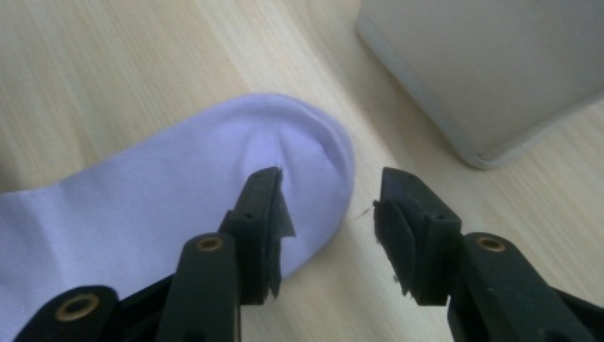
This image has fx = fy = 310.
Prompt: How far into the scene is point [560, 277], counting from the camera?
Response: 0.138 metres

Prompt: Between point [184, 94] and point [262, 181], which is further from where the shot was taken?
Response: point [184, 94]

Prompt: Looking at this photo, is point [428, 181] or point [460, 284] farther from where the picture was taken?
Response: point [428, 181]

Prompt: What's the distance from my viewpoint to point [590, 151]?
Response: 0.153 metres

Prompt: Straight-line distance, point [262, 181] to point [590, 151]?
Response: 0.168 metres

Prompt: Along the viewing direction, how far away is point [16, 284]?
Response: 0.129 metres

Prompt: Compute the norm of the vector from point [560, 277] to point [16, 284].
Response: 0.236 metres

